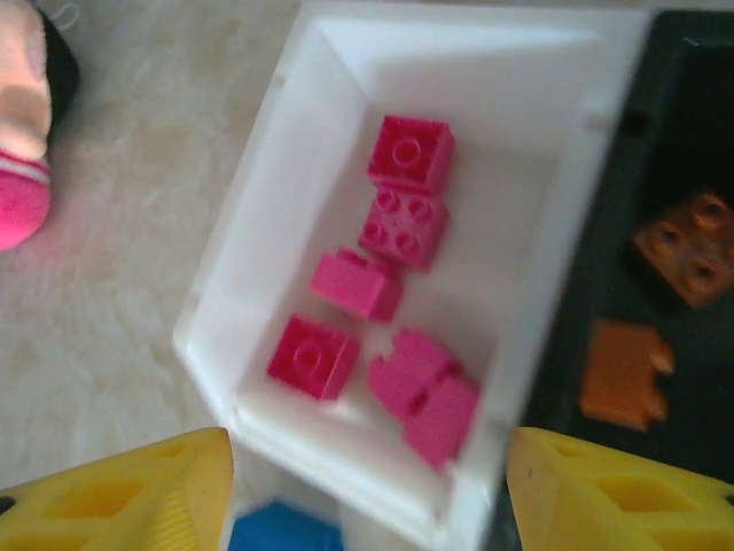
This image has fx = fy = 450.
During a right-to-left gripper sweep in the camera's view, is the pink plush doll reached before or after the gripper's present spot? after
If someone blew on the pink plush doll from the side facing the middle of the photo, which way would it drift in the image, right or left? left
If your eyes travel up the frame, which of the pink lego @ (314,358) or the pink plush doll is the final one they meet? the pink plush doll
